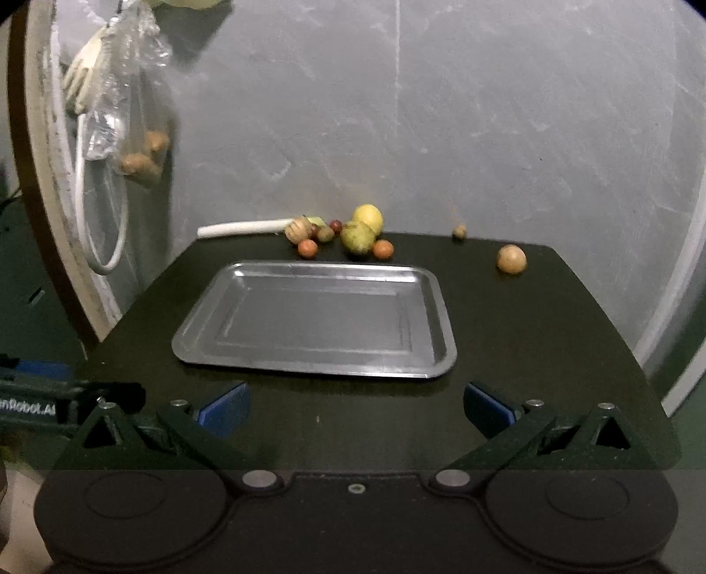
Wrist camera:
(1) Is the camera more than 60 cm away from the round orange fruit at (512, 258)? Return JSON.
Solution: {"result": false}
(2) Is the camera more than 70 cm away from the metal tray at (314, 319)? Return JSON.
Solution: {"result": false}
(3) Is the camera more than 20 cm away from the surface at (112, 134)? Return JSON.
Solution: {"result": true}
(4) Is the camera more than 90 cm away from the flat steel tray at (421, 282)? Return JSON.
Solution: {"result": false}
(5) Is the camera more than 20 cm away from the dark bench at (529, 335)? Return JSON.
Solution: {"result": true}
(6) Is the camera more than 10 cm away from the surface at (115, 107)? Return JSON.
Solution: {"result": true}
